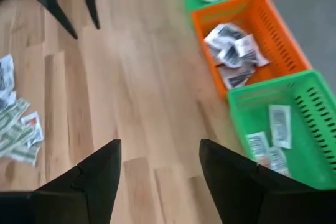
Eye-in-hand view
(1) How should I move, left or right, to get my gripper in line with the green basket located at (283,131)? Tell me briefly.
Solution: The answer is right.
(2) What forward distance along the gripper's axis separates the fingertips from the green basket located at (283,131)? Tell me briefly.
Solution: Estimated 15.2 centimetres.
